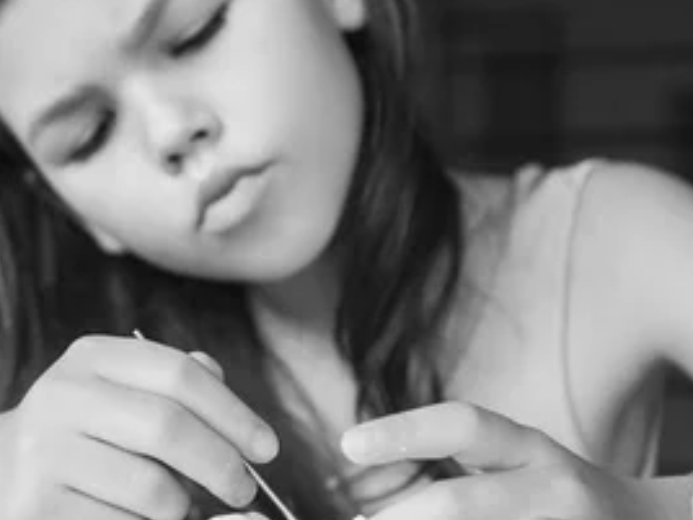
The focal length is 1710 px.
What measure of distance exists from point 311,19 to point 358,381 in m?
0.24

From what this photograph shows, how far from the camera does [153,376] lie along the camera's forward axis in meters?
0.65

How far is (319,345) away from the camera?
1104mm

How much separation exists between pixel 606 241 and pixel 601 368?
0.08 meters

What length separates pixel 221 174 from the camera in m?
0.87

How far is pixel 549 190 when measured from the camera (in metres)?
1.12

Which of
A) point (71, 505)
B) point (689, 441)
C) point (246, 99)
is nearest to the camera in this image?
point (71, 505)

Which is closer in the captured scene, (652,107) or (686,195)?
(686,195)

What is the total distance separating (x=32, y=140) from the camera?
95cm

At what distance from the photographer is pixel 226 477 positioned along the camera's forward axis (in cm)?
63

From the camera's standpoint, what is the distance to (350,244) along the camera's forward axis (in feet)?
3.37

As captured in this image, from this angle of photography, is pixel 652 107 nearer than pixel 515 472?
No

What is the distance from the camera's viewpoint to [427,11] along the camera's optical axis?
396cm

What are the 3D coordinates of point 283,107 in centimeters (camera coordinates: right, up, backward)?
(-3, 8, -89)

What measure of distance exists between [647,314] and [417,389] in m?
0.15

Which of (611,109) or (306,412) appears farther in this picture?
(611,109)

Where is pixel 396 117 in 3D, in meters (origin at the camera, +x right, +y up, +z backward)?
(0.03, 0.09, -1.04)

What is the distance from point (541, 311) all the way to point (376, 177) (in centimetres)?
15

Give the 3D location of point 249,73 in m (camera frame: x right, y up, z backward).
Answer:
(-0.05, 0.10, -0.88)

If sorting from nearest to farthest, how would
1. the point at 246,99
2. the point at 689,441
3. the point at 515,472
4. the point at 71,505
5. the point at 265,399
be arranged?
the point at 515,472
the point at 71,505
the point at 246,99
the point at 265,399
the point at 689,441

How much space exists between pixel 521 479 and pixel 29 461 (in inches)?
9.3

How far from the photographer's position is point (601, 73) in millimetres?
3968
